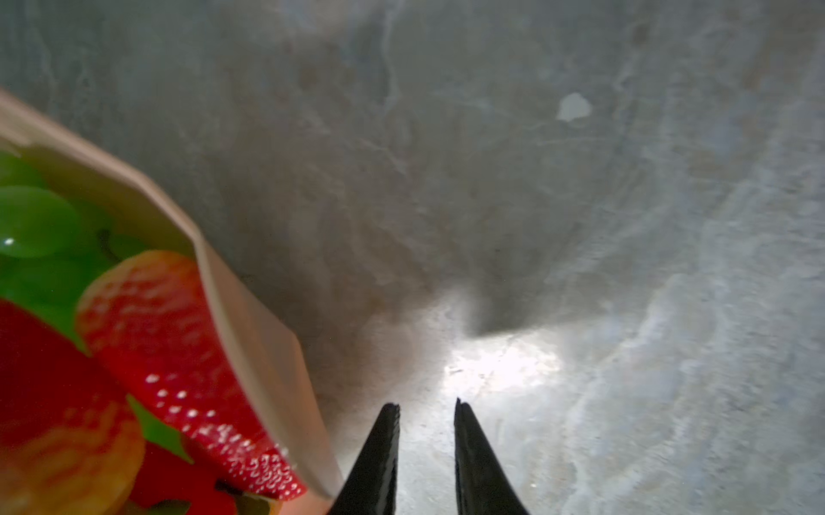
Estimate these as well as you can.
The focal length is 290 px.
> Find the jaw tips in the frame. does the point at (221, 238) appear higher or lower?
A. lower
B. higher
B. higher
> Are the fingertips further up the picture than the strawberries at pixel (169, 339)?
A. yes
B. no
B. no
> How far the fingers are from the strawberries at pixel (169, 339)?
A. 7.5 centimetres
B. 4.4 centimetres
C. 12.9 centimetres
A. 7.5 centimetres
